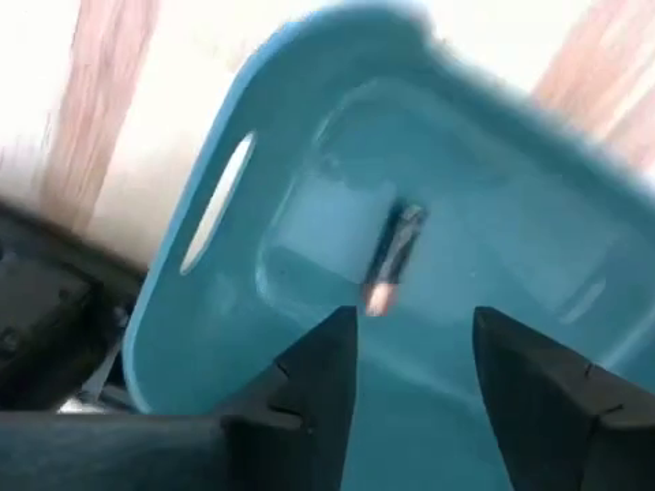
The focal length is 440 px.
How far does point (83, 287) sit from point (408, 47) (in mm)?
171

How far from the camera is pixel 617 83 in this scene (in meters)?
0.18

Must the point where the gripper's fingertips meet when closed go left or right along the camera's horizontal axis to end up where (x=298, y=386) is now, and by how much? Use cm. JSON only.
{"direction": "left", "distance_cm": 2.5}

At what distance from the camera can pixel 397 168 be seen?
0.653 feet

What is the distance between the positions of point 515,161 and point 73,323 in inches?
7.95

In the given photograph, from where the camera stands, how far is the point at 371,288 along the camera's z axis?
21.9cm

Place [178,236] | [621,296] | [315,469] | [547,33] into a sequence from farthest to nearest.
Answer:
1. [621,296]
2. [547,33]
3. [178,236]
4. [315,469]

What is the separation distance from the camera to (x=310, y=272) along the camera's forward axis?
8.81 inches

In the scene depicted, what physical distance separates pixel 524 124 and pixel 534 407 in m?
0.15

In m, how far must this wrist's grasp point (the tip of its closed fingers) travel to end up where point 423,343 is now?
0.13

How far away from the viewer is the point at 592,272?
20.8 cm

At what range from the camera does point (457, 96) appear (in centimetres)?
18.2

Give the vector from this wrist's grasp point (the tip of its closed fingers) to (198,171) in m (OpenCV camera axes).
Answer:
(-0.056, -0.041, 0.018)

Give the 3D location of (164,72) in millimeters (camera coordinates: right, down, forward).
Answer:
(-69, -74, 197)

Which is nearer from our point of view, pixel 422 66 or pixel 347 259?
pixel 422 66

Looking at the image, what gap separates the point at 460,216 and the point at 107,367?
181 millimetres

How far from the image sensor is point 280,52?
119mm

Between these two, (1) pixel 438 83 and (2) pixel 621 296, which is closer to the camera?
(1) pixel 438 83

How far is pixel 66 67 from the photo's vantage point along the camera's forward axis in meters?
0.20

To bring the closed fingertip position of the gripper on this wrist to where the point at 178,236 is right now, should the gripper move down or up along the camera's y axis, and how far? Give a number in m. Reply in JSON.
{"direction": "up", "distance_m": 0.023}

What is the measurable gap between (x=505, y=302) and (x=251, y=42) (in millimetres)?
170

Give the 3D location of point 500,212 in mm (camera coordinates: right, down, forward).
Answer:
(82, -16, 202)

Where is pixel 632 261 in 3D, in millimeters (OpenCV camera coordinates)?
(151, 8, 204)

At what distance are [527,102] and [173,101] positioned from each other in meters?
0.15

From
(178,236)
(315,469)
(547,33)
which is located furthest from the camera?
(547,33)

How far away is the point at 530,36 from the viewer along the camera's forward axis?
0.570 feet

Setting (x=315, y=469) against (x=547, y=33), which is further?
(x=547, y=33)
